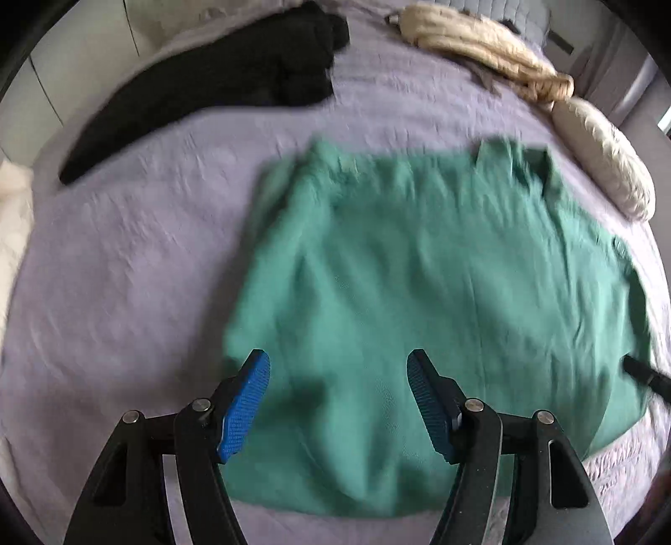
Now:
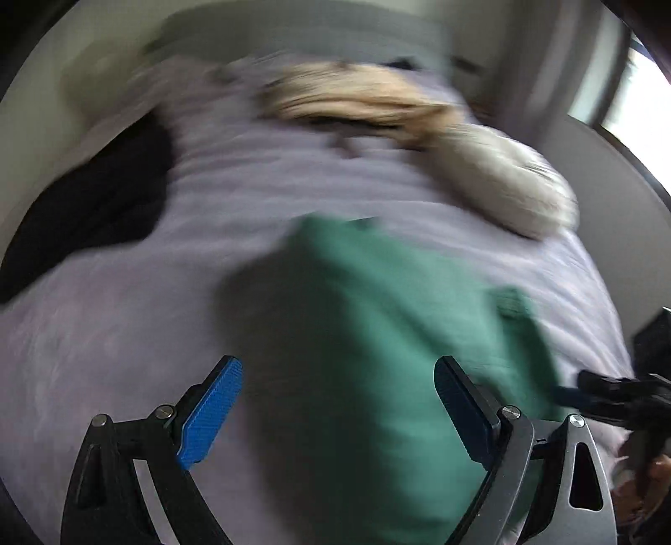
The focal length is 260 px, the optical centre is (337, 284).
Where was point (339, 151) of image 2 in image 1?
[481, 88]
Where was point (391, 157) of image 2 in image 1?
[521, 107]
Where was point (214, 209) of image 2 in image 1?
[390, 101]
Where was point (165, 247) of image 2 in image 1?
[354, 117]
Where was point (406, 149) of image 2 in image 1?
[529, 103]
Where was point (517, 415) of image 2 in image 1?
on the gripper
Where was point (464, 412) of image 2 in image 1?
on the gripper
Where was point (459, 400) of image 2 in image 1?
on the gripper
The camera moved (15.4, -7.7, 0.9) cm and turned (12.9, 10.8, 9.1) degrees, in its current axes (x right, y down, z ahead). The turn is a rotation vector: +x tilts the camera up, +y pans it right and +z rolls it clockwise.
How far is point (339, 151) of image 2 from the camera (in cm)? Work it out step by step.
In image 1: (481, 88)
Lens distortion: too large to triangulate
Estimated depth ≈ 47.5 cm
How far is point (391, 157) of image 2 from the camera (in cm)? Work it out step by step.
In image 1: (521, 107)
Lens distortion: too large to triangulate
Estimated depth ≈ 50.3 cm
